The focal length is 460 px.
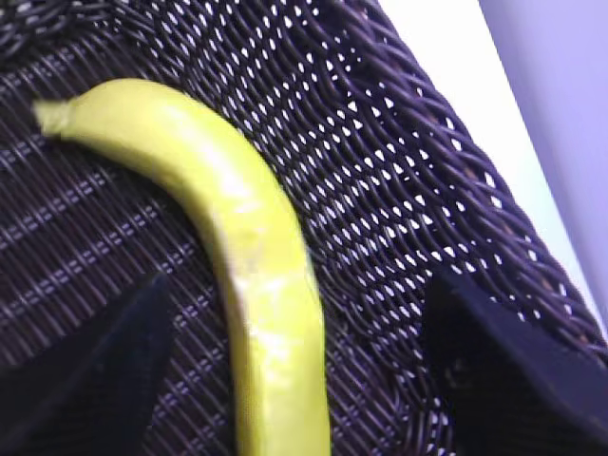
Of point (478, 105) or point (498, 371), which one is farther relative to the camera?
point (478, 105)

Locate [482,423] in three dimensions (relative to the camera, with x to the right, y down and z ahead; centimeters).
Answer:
(3.4, 4.1, 9.0)

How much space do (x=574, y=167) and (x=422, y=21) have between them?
0.505ft

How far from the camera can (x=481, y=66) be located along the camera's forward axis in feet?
1.07

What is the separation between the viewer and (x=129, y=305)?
9.7cm

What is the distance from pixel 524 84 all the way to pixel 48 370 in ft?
1.18

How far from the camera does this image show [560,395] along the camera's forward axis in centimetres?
6.8

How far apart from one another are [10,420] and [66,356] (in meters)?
0.02

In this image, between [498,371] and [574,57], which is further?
[574,57]

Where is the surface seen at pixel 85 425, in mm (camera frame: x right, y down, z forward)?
(-35, 34, 74)

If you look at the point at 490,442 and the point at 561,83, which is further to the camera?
the point at 561,83

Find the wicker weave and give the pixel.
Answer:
(400,153)

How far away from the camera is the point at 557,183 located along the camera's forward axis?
346mm

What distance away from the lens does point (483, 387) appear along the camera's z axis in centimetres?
9.0

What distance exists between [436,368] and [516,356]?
36mm

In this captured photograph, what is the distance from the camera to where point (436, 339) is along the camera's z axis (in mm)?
113

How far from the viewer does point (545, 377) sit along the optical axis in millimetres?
73

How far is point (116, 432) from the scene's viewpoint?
3.44 inches

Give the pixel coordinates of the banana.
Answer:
[256, 256]
